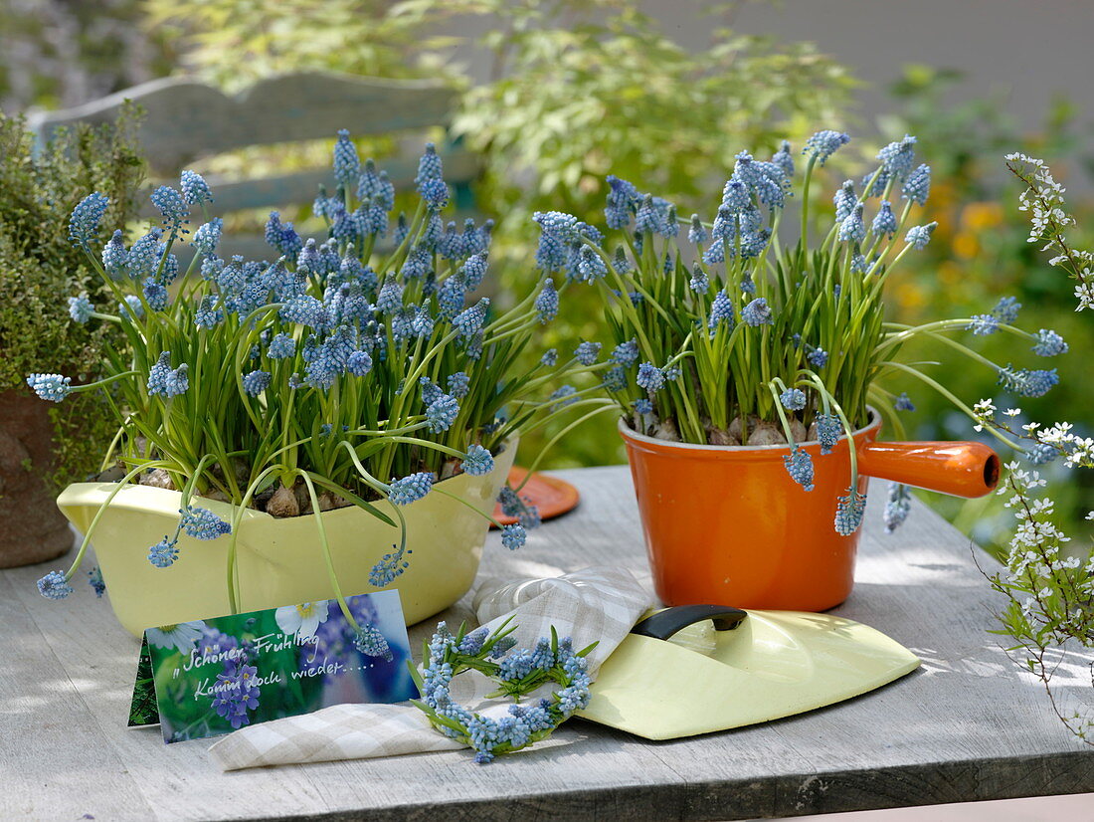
For the small flower wreath, the width is 12 cm.
